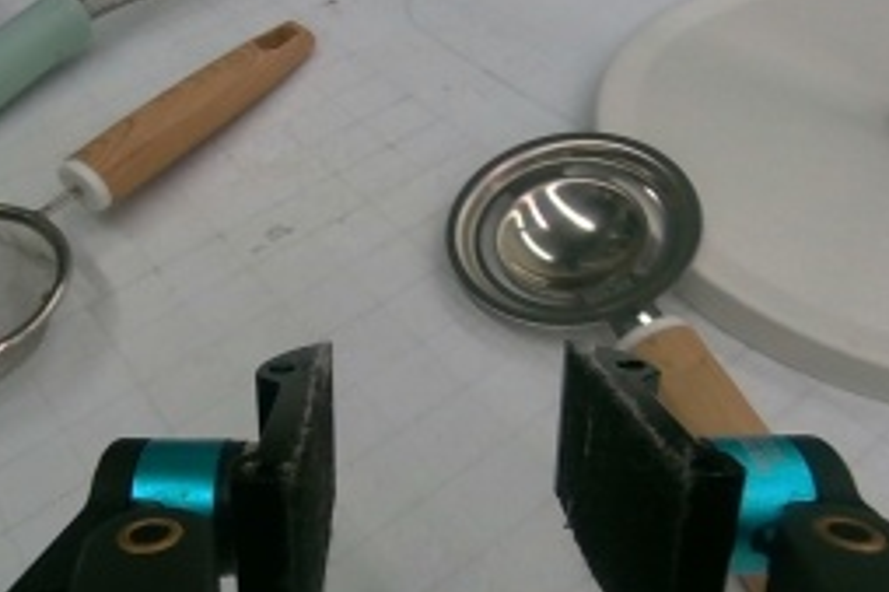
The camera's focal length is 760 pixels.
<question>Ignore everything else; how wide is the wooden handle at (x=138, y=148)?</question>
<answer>I'd estimate 1.9cm.</answer>
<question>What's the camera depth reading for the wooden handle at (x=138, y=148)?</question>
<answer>Roughly 24.8cm from the viewpoint.</answer>
